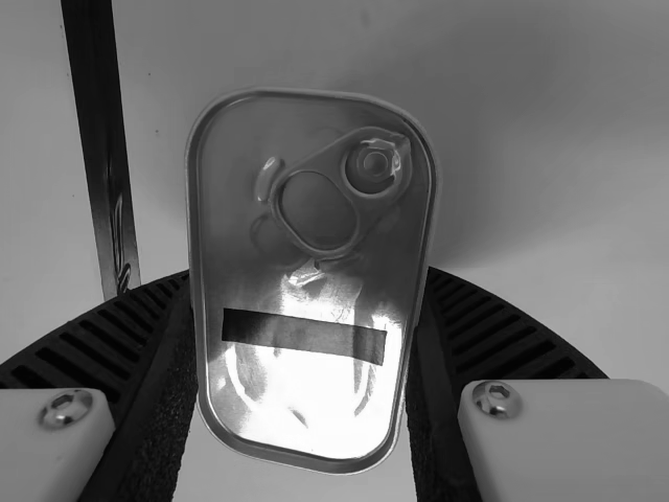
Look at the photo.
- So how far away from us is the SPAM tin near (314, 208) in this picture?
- 0.095 m
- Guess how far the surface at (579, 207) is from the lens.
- 0.128 m
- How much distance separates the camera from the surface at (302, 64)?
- 0.127 m
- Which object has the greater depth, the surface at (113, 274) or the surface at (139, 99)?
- the surface at (113, 274)
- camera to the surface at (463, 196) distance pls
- 0.133 m
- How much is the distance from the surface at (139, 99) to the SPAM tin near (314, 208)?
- 0.089 m
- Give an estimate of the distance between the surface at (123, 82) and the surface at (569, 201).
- 0.152 m
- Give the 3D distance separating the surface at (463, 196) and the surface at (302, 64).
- 0.066 m
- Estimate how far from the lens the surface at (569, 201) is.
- 0.128 m
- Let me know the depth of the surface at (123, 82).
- 0.140 m
